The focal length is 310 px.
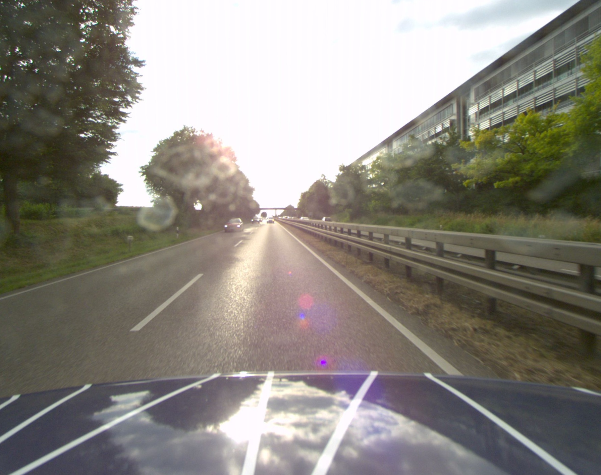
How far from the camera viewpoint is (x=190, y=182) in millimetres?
37017

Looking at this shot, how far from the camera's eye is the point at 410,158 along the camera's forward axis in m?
47.7

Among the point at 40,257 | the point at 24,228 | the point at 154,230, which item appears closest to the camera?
the point at 40,257

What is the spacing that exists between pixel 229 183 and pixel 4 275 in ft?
134

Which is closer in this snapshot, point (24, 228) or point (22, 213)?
point (24, 228)

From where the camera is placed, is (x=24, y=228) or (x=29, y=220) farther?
(x=29, y=220)

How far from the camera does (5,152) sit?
9598mm

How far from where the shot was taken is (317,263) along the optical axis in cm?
1056

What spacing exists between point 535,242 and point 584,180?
970cm

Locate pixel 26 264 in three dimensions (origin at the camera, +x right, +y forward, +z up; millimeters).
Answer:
(-10381, 10615, -1040)

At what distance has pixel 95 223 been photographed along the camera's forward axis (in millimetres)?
18524

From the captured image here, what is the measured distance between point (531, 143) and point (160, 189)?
33165 mm

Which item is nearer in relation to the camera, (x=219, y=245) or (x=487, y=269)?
(x=487, y=269)

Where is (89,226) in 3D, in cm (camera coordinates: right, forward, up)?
(-1314, 1767, 69)

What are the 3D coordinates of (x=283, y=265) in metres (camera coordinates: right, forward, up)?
(-0.63, 10.14, -0.90)

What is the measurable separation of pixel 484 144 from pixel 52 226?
1333 inches

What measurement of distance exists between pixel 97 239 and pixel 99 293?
1248 centimetres

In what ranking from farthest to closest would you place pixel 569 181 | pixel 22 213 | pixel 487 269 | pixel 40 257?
pixel 569 181, pixel 22 213, pixel 40 257, pixel 487 269

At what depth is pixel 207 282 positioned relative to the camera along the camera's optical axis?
767cm

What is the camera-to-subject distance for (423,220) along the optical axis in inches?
1380

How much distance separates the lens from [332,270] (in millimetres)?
9197

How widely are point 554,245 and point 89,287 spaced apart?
21.9 meters

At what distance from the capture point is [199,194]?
3885 centimetres
